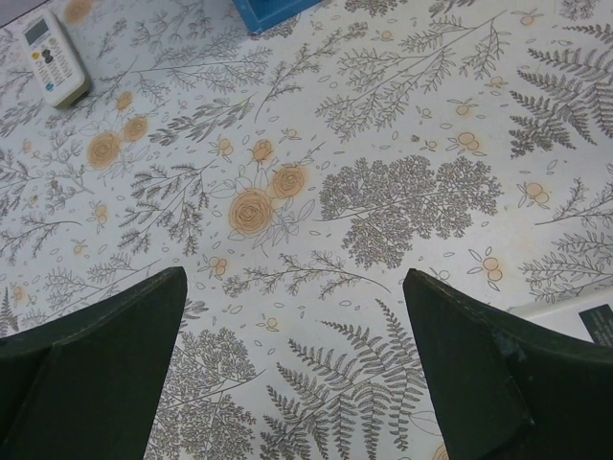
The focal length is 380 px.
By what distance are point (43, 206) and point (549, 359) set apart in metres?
0.444

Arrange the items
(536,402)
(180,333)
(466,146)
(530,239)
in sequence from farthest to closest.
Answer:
(180,333) > (466,146) > (530,239) > (536,402)

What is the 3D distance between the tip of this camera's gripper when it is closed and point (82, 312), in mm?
76

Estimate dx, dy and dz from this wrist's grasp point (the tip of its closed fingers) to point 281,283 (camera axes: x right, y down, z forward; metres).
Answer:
(-0.013, 0.021, 0.145)

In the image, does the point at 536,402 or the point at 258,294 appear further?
the point at 258,294

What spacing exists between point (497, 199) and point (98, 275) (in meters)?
0.342

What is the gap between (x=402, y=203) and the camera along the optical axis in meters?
0.283

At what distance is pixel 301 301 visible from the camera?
0.287m

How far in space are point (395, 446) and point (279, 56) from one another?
0.330 meters

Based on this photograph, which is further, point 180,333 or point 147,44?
point 147,44

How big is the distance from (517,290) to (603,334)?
0.050 metres

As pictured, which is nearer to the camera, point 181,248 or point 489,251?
point 489,251

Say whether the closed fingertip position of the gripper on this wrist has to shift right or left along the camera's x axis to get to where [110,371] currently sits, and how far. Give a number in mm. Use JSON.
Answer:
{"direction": "left", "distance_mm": 45}

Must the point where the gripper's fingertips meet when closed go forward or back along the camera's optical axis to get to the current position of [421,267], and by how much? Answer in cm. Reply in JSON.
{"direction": "forward", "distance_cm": 11.9}

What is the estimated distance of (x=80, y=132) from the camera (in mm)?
393

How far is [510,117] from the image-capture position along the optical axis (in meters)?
0.276

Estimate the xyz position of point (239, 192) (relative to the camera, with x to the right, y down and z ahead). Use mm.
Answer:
(-51, -35, 323)

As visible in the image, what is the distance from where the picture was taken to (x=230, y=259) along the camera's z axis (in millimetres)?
311

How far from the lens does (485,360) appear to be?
0.286 ft

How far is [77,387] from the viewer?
0.257ft

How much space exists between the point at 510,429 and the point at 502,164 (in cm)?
23.7

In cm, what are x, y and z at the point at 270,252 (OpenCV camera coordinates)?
(-2.3, 1.5, 30.3)

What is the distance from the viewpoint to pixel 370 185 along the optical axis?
11.55 inches

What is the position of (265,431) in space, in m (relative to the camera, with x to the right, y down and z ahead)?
(-0.024, 0.144, 0.272)

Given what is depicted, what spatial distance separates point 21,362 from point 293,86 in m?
0.313

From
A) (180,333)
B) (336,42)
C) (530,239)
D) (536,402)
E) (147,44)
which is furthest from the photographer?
(147,44)

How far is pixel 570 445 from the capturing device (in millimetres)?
63
